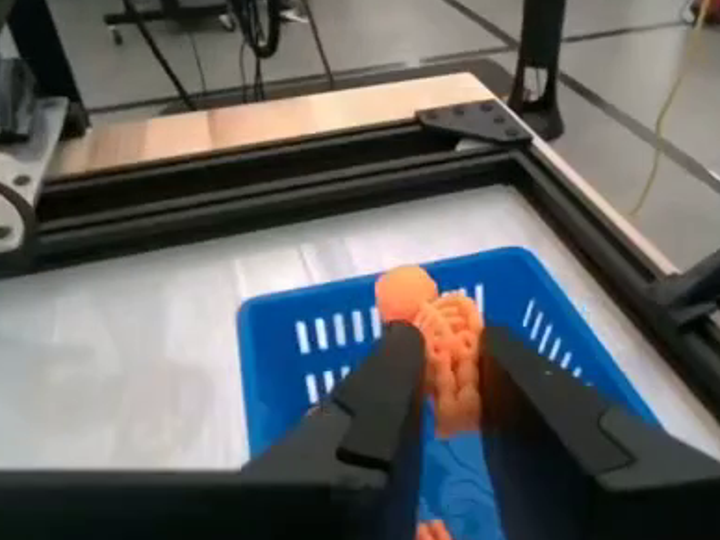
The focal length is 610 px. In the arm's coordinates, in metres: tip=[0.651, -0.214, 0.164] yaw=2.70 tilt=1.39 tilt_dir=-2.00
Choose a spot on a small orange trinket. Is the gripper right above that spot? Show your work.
Small orange trinket: pixel (429, 334)
Going straight down, the gripper lands at: (449, 350)
Gap right in the image ≈ -0.003 m
Gap up in the image ≈ -0.003 m
Image right, in the arm's axes = (cos(yaw), sin(yaw)) = (cos(2.70), sin(2.70)) = (-0.904, 0.427)
Image up, in the arm's axes = (-sin(yaw), cos(yaw)) = (-0.427, -0.904)
Move = gap right × image right + gap up × image up = -0.003 × (-0.904, 0.427) + (-0.003) × (-0.427, -0.904) = (0.004, 0.001) m
Target = tip + move = (0.651, -0.214) + (0.004, 0.001) = (0.655, -0.213) m
Distance to move = √(0.004² + 0.001²) = 0.004 m
Lined up (within 0.02 m)? 0.004 < 0.02, so yes
